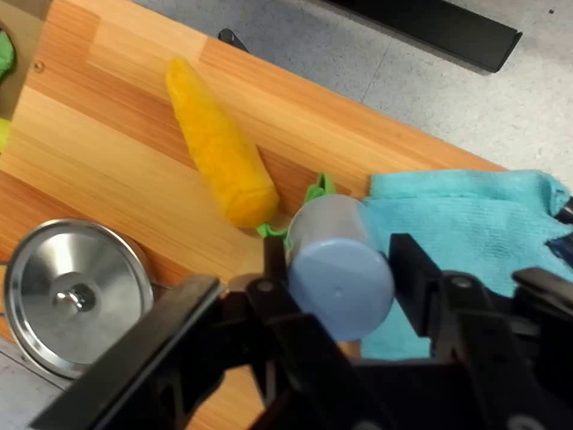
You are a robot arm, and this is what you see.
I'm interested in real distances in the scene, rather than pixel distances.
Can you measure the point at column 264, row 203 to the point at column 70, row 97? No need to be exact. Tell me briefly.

They're about 16 centimetres apart.

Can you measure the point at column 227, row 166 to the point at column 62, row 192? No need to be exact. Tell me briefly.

They're about 14 centimetres apart.

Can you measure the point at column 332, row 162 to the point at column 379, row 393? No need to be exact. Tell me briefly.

They're about 19 centimetres apart.

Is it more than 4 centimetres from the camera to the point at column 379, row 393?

yes

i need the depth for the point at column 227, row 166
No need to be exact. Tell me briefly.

Roughly 23 centimetres from the viewpoint.

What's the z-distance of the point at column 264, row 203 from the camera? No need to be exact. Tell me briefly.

Approximately 23 centimetres.

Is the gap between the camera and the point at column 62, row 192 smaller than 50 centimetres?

yes

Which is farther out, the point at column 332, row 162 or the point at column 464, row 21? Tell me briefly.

The point at column 464, row 21 is deeper.

